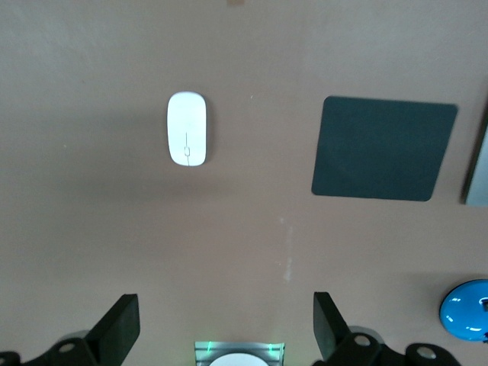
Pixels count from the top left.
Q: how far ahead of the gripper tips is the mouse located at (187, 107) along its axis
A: Roughly 28.5 cm.
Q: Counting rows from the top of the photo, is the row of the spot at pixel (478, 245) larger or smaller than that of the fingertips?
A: Smaller.
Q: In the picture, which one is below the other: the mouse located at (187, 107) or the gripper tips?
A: The gripper tips.
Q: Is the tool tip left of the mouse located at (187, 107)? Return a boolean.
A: False
